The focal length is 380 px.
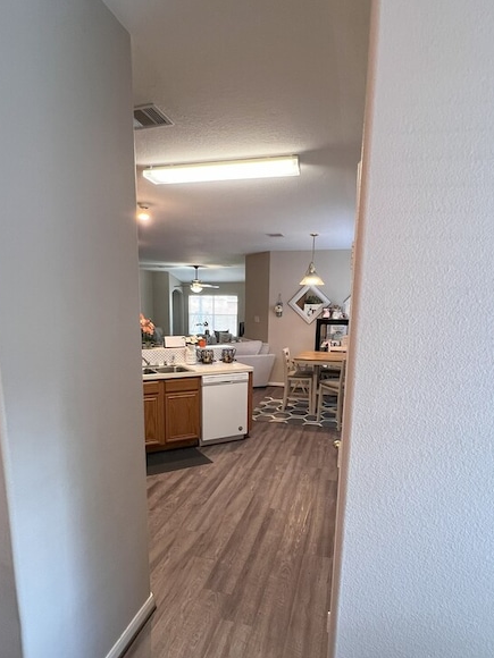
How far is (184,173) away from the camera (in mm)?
3181

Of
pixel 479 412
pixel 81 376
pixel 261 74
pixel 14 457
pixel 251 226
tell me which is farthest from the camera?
pixel 251 226

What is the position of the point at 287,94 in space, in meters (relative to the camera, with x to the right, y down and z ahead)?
(0.21, -1.20, 2.22)

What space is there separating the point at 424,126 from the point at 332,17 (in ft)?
4.13

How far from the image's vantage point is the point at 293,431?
4.81 meters

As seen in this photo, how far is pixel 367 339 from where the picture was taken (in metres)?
0.75

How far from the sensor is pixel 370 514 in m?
0.76

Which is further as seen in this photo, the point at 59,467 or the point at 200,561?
the point at 200,561

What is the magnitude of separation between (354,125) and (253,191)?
1371mm

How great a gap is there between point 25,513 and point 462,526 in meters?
1.17

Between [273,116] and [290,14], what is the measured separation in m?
0.78

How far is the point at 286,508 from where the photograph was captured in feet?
9.29

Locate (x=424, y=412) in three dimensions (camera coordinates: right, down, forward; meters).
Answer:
(0.35, 0.17, 0.74)

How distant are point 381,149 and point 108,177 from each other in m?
1.16

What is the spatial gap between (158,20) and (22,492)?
1820mm

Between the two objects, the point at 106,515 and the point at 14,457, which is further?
the point at 106,515

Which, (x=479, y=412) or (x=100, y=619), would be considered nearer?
(x=479, y=412)

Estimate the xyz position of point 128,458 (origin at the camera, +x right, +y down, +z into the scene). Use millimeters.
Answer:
(-538, 600, 1636)

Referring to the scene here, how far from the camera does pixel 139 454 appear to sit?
173 centimetres

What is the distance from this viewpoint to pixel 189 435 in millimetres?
4098

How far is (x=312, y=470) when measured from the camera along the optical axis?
3.60 m

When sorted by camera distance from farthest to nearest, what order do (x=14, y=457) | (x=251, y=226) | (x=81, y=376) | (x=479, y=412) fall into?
(x=251, y=226) > (x=81, y=376) > (x=14, y=457) > (x=479, y=412)

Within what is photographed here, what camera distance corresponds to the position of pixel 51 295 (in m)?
1.21
